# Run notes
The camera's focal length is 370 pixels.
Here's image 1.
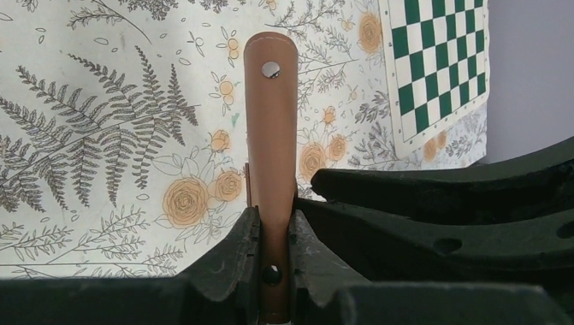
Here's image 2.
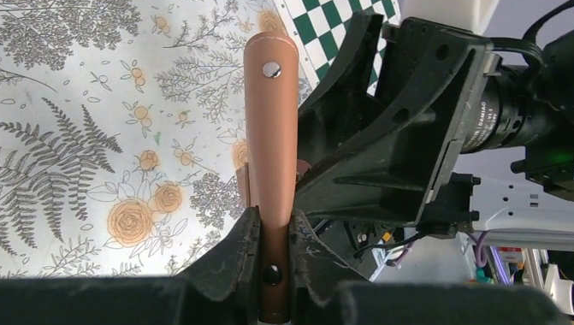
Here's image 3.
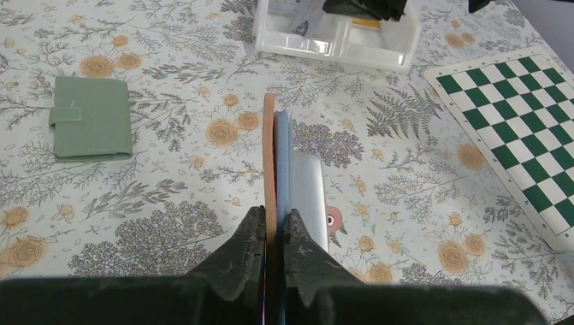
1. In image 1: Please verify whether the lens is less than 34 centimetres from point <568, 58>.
no
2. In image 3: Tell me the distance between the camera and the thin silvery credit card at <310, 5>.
55.6 centimetres
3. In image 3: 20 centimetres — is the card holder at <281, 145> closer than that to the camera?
yes
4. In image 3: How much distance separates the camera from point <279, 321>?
11.1 centimetres
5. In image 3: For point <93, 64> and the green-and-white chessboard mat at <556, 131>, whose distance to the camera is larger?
the green-and-white chessboard mat at <556, 131>
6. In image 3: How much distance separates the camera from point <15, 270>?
32.9 centimetres
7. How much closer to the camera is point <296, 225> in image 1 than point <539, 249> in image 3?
37.5 centimetres
